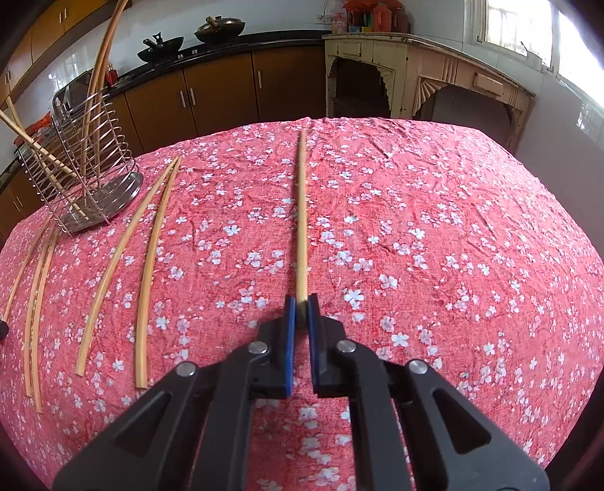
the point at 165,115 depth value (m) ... 0.975
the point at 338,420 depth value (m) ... 0.086
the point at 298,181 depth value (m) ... 0.206
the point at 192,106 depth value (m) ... 0.995
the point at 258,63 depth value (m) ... 0.916
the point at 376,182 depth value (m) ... 0.205
